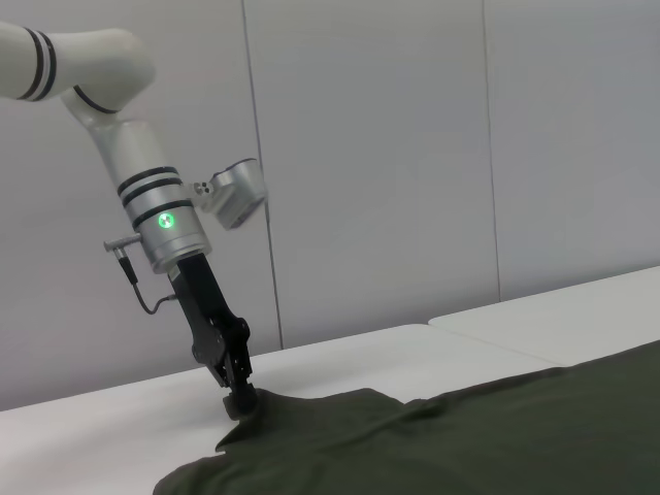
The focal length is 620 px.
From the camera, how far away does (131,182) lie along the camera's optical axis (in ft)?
1.866

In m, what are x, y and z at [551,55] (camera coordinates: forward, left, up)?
(1.055, -0.360, 0.325)

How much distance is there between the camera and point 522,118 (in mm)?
1044

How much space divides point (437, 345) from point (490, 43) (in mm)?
513

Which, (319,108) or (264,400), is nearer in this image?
(264,400)

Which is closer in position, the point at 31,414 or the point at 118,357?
the point at 31,414

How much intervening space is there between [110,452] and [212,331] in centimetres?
13.9

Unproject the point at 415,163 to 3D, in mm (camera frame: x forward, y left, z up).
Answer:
(976, -124, 134)

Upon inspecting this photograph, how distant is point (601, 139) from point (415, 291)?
443mm

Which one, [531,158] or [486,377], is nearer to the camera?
[486,377]

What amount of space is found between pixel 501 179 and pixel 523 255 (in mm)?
136

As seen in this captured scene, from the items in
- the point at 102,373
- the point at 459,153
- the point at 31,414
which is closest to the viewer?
the point at 31,414

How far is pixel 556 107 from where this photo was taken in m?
1.067

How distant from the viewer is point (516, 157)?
1046 millimetres

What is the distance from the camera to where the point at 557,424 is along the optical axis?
527 millimetres

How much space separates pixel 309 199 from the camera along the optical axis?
0.915 meters

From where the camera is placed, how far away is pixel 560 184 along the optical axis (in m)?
1.084

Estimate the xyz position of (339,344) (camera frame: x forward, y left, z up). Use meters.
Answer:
(0.851, -0.005, -0.131)

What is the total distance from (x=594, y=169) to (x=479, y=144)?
241 mm

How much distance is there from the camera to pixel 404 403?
611 millimetres

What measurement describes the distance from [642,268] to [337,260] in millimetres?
608

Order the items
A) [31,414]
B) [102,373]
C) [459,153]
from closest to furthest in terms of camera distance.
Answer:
[31,414] → [102,373] → [459,153]

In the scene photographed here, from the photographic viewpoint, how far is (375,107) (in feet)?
3.096
